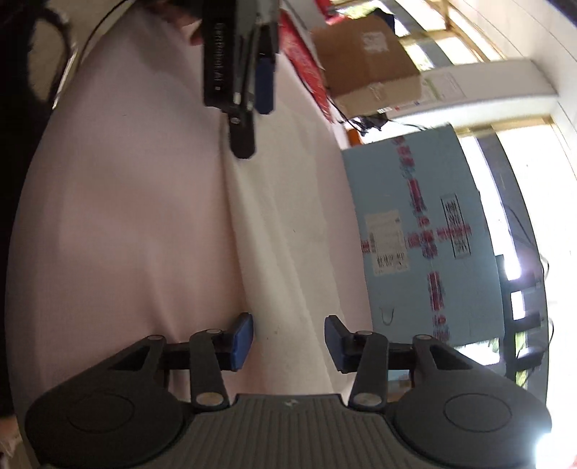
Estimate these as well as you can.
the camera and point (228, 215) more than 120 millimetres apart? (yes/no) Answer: yes
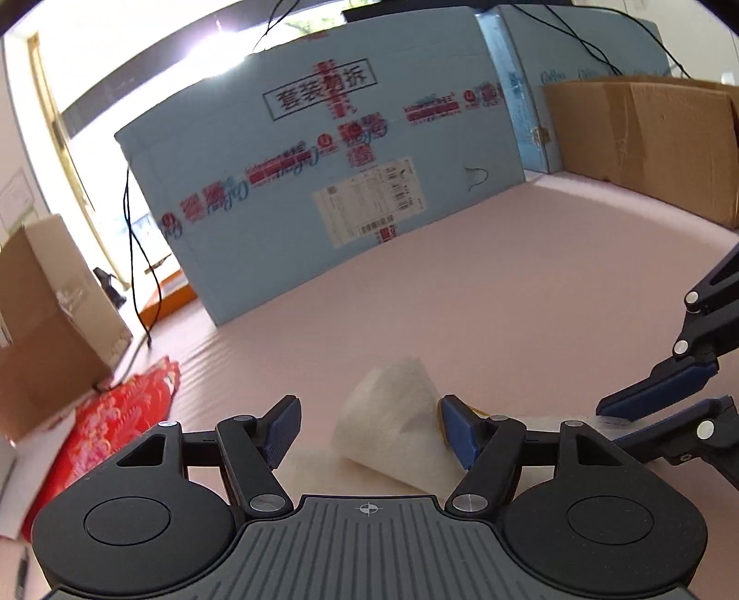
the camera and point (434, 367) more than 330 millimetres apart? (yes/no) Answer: no
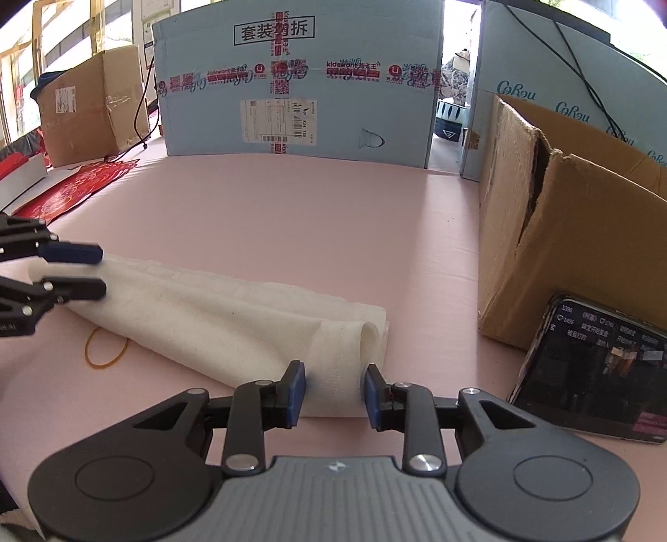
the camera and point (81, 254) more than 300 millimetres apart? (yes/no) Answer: no
